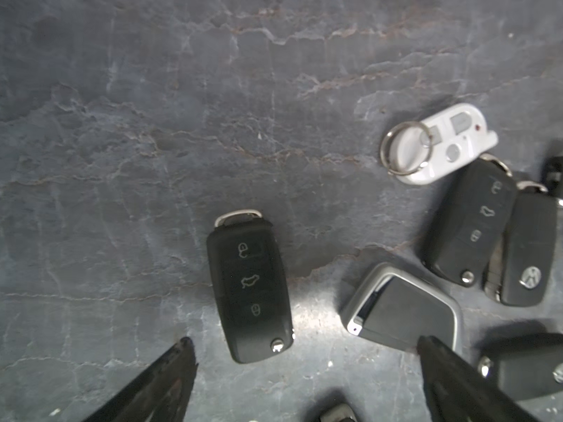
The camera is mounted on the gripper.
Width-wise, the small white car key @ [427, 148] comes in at 31mm.
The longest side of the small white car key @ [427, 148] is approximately 59mm.
